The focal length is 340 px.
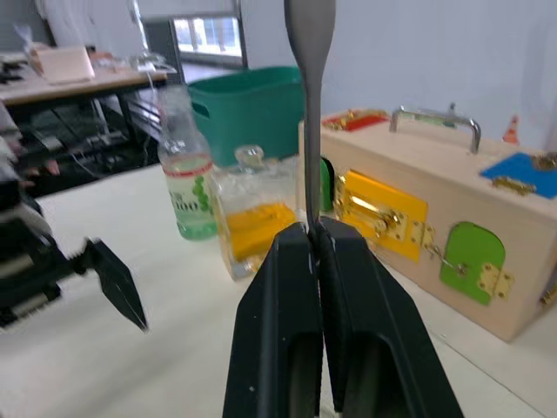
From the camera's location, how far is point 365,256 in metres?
0.074

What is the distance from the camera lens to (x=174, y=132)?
41.9 centimetres

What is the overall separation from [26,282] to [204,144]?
0.262 metres

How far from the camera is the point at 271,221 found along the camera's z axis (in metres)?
0.389

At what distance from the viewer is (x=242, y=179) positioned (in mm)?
367

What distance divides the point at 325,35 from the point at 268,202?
0.971 feet

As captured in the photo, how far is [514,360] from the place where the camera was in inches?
11.34

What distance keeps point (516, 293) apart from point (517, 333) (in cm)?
5.2

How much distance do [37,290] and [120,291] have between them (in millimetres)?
67

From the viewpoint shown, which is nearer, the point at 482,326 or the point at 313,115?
the point at 313,115

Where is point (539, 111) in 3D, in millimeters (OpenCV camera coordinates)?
(427, -156, 550)

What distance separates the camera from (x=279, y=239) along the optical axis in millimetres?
79

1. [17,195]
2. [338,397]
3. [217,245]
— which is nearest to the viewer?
[338,397]

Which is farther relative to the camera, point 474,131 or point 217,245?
point 217,245

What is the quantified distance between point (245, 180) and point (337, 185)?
0.126 metres

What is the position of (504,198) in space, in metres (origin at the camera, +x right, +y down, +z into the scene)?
(0.177, -0.007, 0.264)

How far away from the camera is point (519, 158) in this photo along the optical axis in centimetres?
32.0

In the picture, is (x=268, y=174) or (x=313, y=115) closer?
(x=313, y=115)

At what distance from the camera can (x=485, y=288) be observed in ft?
0.984

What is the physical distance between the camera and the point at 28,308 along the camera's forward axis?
22.4cm

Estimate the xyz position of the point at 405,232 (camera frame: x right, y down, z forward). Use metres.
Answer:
(0.134, 0.027, 0.358)

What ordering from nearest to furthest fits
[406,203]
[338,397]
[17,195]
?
1. [338,397]
2. [17,195]
3. [406,203]

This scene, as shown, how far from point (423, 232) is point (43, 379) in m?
0.377
